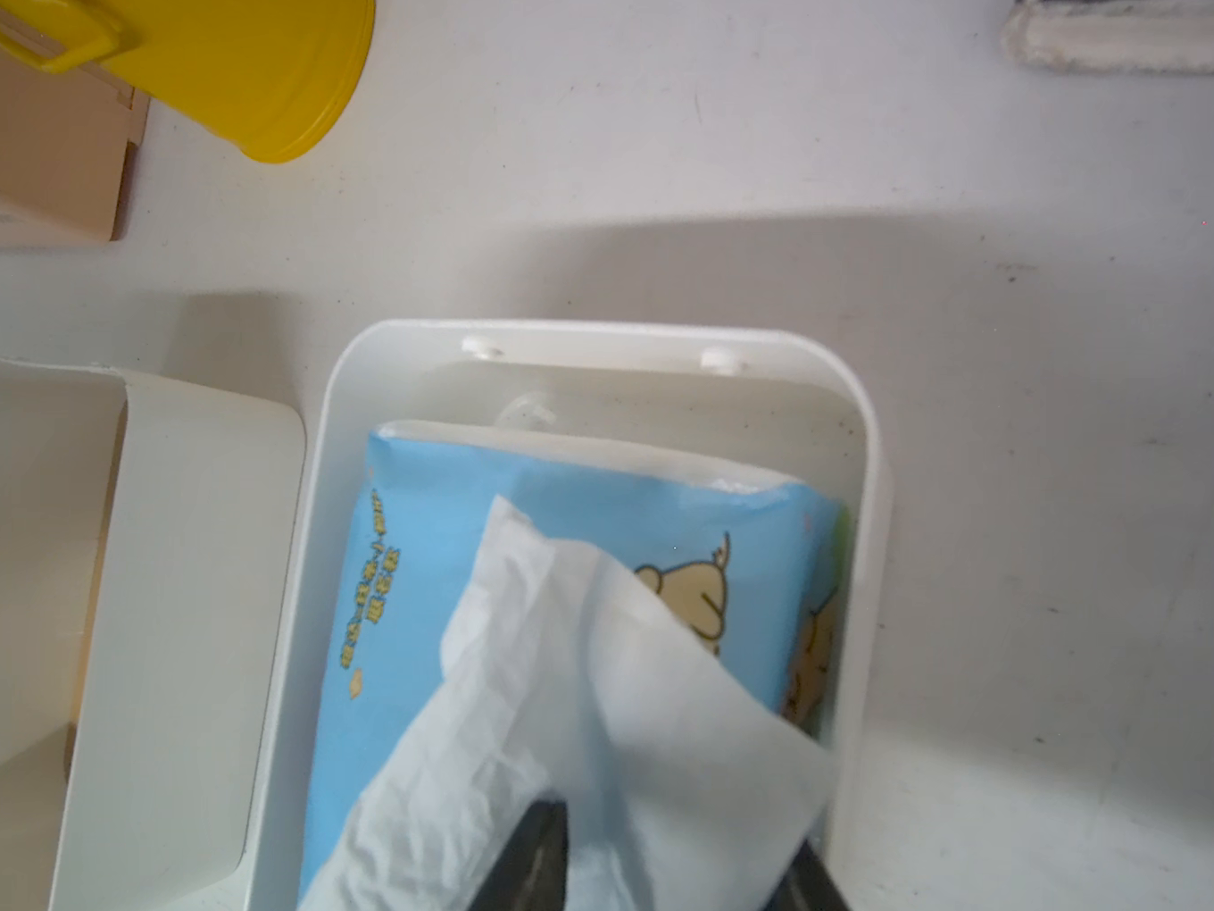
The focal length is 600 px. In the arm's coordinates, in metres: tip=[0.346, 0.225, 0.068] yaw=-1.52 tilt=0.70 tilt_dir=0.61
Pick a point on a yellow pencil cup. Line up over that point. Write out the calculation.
Yellow pencil cup: at (244, 40)
Going straight down, the gripper lands at: (650, 836)
Gap right in the image: about -0.164 m
Gap up in the image: about 0.207 m
Image right, in the arm's axes = (cos(yaw), sin(yaw)) = (cos(-1.52), sin(-1.52)) = (0.051, -0.999)
Image up, in the arm's axes = (-sin(yaw), cos(yaw)) = (0.999, 0.051)
Move = gap right * image right + gap up * image up = -0.164 * (0.051, -0.999) + 0.207 * (0.999, 0.051) = (0.198, 0.174) m
New position = tip + move = (0.346, 0.225) + (0.198, 0.174) = (0.544, 0.399) m
Distance to move = sqrt(0.198^2 + 0.174^2) = 0.264 m
Lined up before moving (within 0.02 m)? 0.264 >= 0.02, so no
